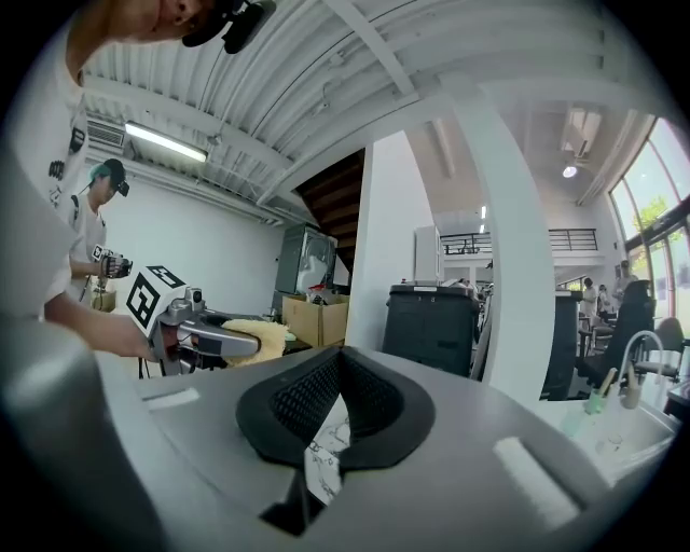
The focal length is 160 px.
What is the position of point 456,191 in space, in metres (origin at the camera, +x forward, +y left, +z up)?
(3.824, -3.204, 2.219)

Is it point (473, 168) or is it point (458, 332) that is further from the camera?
point (473, 168)

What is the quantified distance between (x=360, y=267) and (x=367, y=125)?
123.7 cm

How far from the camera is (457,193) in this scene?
3.883 meters

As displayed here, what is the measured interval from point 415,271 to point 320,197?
5.896 feet

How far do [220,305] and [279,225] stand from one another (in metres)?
2.188

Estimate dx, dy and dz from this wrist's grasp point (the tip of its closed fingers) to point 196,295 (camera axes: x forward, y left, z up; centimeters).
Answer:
(8.7, 21.3, 1.3)

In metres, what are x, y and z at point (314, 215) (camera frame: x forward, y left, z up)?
(2.686, 0.504, 0.931)

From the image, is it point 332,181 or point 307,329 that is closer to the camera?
point 307,329

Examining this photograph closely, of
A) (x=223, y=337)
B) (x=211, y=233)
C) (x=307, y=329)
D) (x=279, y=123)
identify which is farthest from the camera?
(x=211, y=233)

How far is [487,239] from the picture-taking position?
4451 millimetres

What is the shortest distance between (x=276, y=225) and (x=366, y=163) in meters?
2.876

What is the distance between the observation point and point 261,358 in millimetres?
203

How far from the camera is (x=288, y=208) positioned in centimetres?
299.3

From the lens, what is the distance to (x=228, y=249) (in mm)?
2831

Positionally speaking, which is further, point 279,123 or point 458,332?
point 279,123

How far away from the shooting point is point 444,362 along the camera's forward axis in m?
0.743

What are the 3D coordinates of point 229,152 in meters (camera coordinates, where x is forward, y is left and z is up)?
(1.692, 1.595, 1.628)

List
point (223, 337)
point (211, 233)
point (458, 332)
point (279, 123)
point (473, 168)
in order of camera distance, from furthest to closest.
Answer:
point (473, 168)
point (211, 233)
point (279, 123)
point (458, 332)
point (223, 337)

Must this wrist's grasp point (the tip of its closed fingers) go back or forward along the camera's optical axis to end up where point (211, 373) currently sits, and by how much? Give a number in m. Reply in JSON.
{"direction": "back", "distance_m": 0.054}

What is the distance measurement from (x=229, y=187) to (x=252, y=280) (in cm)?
195.7

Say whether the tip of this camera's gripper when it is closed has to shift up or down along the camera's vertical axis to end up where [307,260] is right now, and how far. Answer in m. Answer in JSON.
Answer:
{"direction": "up", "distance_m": 0.158}

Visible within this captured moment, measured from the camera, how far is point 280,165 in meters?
1.822

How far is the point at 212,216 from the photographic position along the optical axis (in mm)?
2598

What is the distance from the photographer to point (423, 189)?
8.772ft

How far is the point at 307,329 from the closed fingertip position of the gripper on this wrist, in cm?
103.6

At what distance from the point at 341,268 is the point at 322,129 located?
2454 mm
